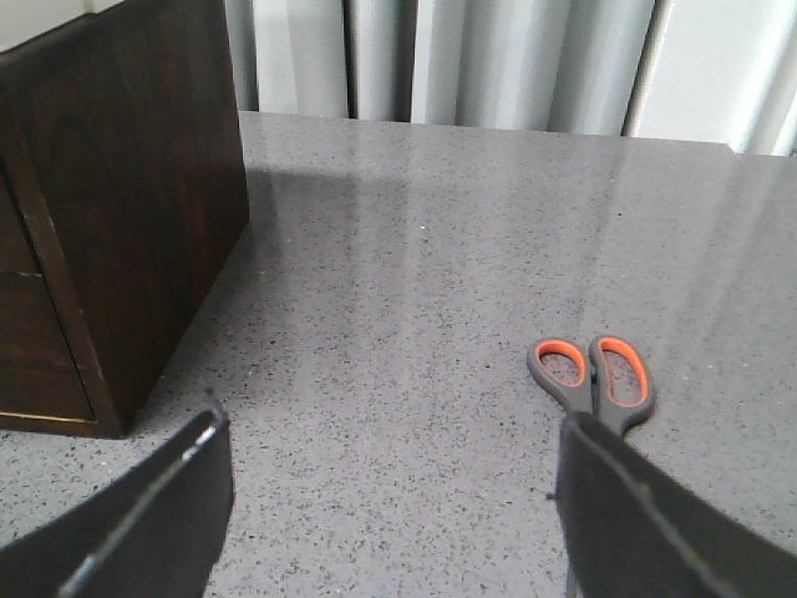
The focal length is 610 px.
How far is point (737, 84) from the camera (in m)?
0.68
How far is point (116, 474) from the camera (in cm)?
33.0
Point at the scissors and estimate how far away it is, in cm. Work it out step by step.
Location: (590, 395)
Edges: (534, 345), (652, 403)
Size in the image = √((652 − 534)² + (403 − 345)²) = 131 px
Actual size ≈ 8.0 cm
Depth = focal length × actual size ÷ size in the image = 610 × 8.0 ÷ 131 = 37.3 cm
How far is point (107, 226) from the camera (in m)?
0.31
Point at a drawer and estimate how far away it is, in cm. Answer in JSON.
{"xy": [40, 383], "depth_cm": 32.3}
